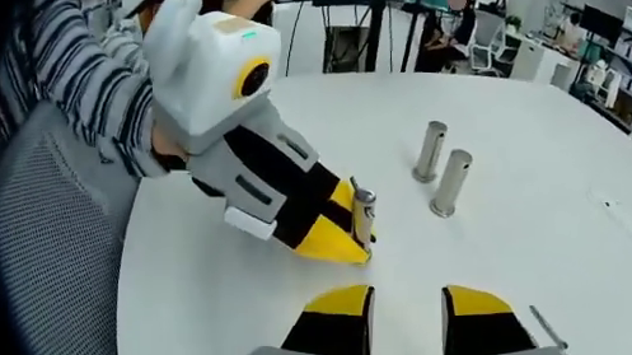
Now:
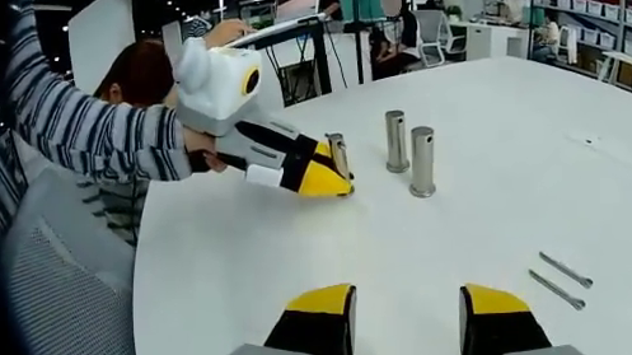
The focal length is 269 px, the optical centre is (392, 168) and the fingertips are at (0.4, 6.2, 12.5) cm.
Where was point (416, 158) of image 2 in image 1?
[446, 178]
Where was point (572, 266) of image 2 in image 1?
[554, 327]
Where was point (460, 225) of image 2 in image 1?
[469, 256]
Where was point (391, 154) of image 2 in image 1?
[420, 162]
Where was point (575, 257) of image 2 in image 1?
[559, 316]
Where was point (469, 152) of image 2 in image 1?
[496, 181]
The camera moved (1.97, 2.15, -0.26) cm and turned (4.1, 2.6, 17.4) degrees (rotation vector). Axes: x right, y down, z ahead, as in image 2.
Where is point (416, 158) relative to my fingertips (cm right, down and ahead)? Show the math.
Same point in image 1: (446, 178)
Lens distortion: small
Without the rotation = (446, 178) rotated by (-4.1, -2.6, -17.4) degrees = (437, 182)
Disparity in y = 182 − 158 = 24 px
Pixels from centre = 182 − 168 = 14 px
Depth = (focal length × move down − pixels from centre × move ahead) / disparity = (269 × 2.15 − 14 × (-0.26)) / 24 = (578.35 − (-3.64)) / 24 = 581.99 / 24 = 24.2 cm
Right of the camera = (x − centre x) × depth / focal length = (416 − 392) × 24.2 / 269 = 2.2 cm
Down from the camera = (y − centre y) × depth / focal length = (158 − 168) × 24.2 / 269 = -0.9 cm
Offset = (right, down, depth) − fingertips = (2.2, -0.9, 24.2) − (0.4, 6.2, 12.5) = (1.8, -7.1, 11.7) cm
Is that point where the fingertips would close? no
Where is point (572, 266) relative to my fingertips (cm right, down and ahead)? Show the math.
Same point in image 1: (554, 327)
Lens distortion: too large to triangulate
Depth ≈ 17.0 cm
Right of the camera ≈ 14.5 cm
Down from the camera ≈ 7.9 cm
Offset = (right, down, depth) − fingertips = (14.5, 7.9, 17.0) − (0.4, 6.2, 12.5) = (14.1, 1.7, 4.5) cm
Is that point where the fingertips would close? no
